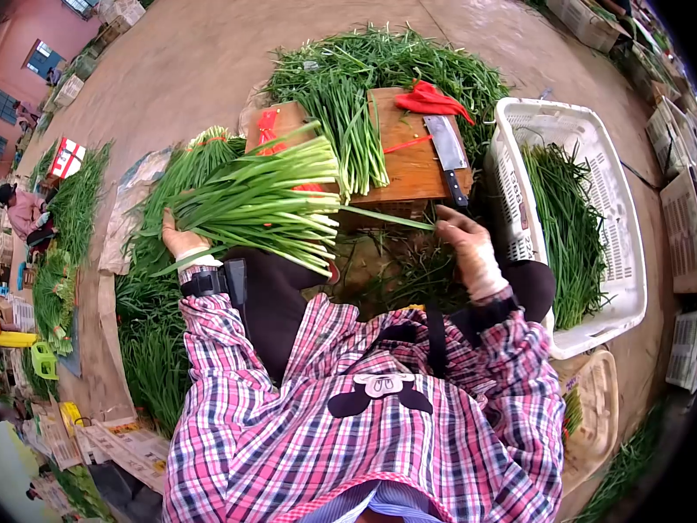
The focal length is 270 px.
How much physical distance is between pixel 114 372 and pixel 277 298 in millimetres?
1362

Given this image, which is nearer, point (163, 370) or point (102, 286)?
point (163, 370)

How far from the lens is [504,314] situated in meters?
0.32

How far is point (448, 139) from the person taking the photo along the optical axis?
0.60m

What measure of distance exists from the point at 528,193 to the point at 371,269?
546mm

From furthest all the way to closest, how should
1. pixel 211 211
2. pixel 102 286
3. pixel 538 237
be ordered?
pixel 102 286 → pixel 538 237 → pixel 211 211

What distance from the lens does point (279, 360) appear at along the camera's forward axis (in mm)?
471

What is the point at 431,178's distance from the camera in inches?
23.35

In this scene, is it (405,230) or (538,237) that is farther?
(405,230)

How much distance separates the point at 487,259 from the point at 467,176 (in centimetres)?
32.6

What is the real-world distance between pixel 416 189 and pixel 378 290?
0.39 meters

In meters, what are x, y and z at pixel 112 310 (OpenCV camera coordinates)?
(-0.939, 0.221, 0.752)

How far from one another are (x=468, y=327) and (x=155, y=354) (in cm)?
89.6

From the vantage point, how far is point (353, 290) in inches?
34.55

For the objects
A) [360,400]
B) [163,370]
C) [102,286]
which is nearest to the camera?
[360,400]

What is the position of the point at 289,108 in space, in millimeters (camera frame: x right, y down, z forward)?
(-169, -460, 695)

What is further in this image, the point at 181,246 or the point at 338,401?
the point at 181,246

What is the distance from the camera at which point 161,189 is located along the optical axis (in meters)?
0.79

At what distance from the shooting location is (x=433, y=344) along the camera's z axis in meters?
0.44

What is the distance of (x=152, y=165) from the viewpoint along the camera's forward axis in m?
1.01

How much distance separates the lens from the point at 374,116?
0.63 meters

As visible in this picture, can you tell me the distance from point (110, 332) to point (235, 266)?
93.4 cm

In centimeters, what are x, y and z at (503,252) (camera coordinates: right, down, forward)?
(49.0, -2.0, 74.1)
